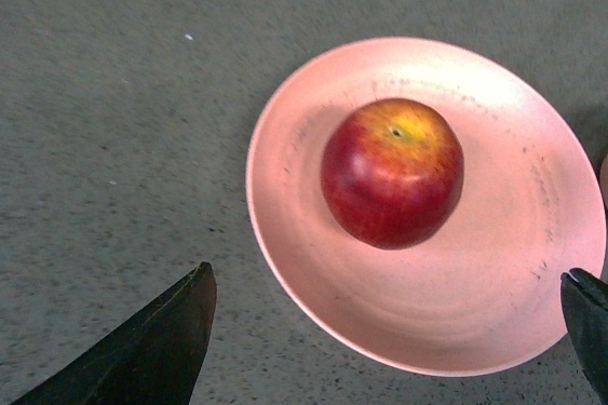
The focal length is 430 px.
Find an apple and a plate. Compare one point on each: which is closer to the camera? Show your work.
Apple: at (392, 158), depth: about 20.9 cm
Plate: at (464, 304), depth: about 25.6 cm
Depths: 20.9 < 25.6
Answer: apple
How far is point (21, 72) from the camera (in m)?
0.280
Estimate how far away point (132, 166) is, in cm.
26.2
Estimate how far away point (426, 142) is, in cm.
21.4
